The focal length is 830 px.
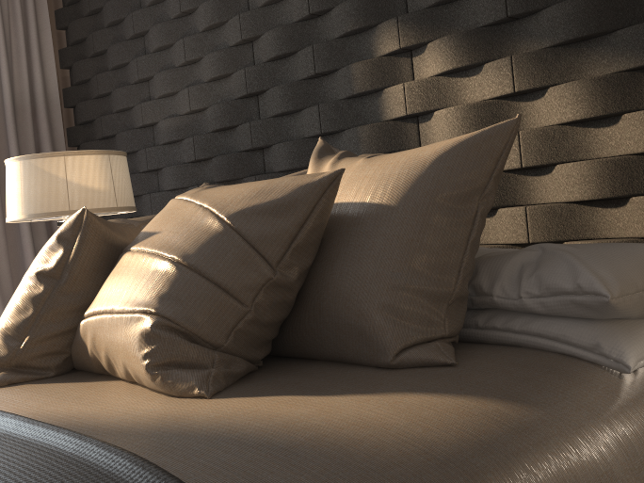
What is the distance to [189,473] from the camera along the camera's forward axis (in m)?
1.09

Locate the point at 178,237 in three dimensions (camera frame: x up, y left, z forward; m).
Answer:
(0.01, 0.28, 1.67)

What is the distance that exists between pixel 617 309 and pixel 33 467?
39.5 inches

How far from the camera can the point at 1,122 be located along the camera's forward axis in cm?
420

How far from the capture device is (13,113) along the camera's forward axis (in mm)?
4136

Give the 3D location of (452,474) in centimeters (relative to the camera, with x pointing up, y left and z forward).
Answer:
(-31, -17, 110)

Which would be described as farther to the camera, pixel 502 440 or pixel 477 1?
pixel 477 1

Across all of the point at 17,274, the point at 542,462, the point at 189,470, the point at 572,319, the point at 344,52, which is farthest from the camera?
the point at 17,274

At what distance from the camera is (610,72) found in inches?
76.9

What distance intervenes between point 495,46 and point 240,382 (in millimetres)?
1184

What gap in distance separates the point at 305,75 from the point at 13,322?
1.33 meters

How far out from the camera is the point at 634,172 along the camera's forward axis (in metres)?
1.93

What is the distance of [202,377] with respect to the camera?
4.95 feet

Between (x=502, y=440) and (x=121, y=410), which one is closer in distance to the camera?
(x=502, y=440)

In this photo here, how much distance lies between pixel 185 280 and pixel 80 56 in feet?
9.55

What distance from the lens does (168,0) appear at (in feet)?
11.4

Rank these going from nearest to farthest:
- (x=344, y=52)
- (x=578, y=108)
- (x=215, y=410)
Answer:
(x=215, y=410)
(x=578, y=108)
(x=344, y=52)

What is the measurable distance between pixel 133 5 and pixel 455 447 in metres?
3.06

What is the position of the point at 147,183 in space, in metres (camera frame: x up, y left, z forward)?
(0.26, 0.78, 3.76)

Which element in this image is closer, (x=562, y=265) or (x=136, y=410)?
(x=136, y=410)

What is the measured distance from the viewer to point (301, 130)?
2881 millimetres

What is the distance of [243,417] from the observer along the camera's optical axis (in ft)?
4.29

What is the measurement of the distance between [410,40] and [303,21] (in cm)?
54
